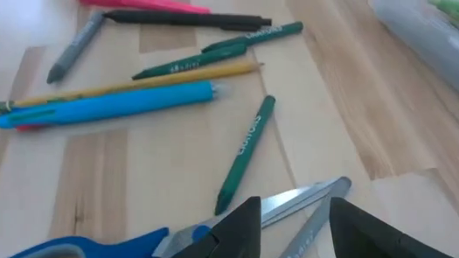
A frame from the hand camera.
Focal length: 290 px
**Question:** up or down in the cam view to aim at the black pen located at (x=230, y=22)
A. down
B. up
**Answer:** B

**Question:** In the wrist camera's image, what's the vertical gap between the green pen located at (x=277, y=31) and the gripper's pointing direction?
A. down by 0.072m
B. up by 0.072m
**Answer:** B

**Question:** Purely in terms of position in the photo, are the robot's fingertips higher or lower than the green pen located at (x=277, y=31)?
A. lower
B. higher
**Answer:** A

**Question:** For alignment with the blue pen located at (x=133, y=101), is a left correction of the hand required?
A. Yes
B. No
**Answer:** A

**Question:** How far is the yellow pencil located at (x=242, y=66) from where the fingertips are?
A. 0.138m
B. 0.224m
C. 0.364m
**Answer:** A

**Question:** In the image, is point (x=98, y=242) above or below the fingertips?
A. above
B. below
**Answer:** B

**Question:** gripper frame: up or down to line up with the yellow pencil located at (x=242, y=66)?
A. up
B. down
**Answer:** A

